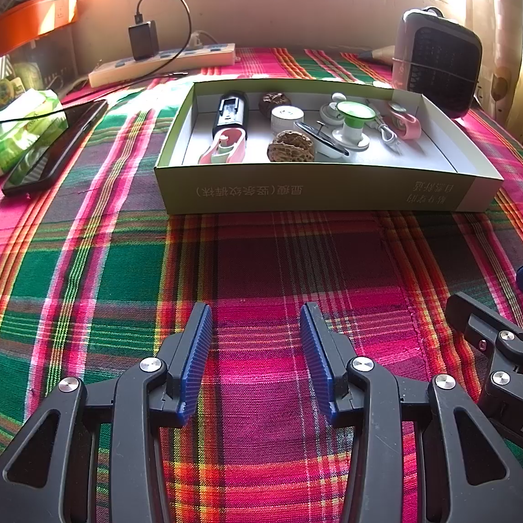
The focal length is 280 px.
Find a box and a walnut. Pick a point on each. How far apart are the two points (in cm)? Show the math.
Box: pixel (437, 179), depth ≈ 14.6 cm
Walnut: pixel (290, 146), depth ≈ 17.0 cm
Offset across the image ≈ 9.4 cm
Depth offset = 17.0 - 14.6 = 2.4 cm
Straight-line distance = √(offset across the image² + depth offset²) = √(9.4² + 2.4²) = 9.7 cm
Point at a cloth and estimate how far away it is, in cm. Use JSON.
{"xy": [76, 278], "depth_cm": 14.0}
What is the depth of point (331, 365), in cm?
7.7
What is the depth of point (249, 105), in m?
0.25
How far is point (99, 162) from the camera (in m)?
0.21
